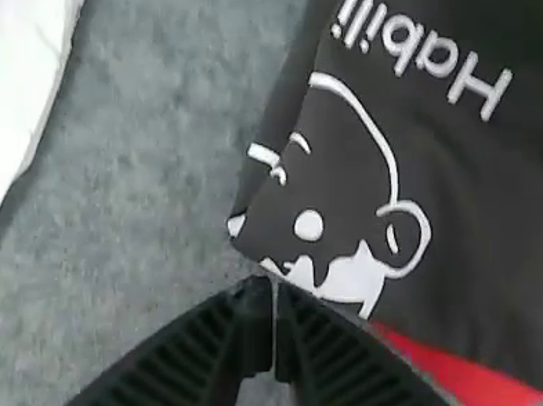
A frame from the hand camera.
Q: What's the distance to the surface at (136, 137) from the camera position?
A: The surface at (136, 137) is at a depth of 25.6 centimetres.
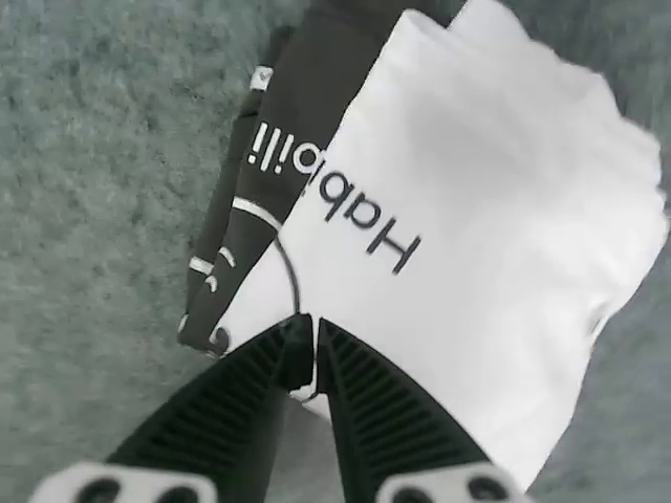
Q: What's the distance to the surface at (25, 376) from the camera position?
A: The surface at (25, 376) is at a depth of 24.7 centimetres.
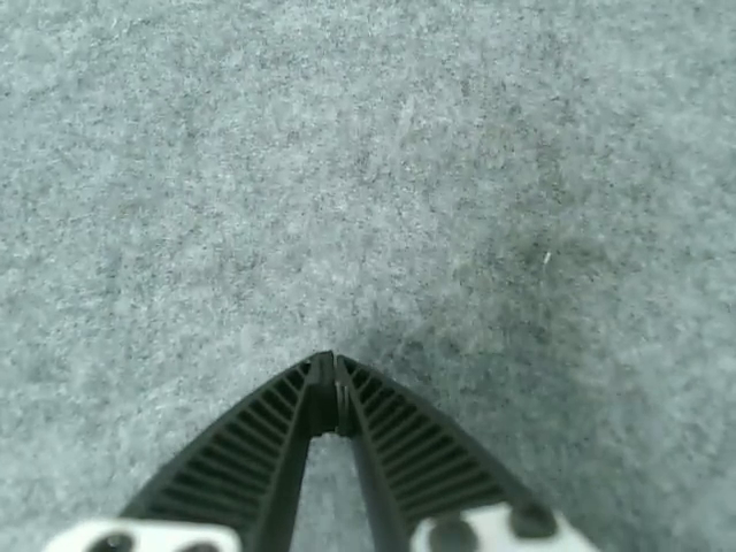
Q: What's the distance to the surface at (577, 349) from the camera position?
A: The surface at (577, 349) is at a depth of 16.4 centimetres.
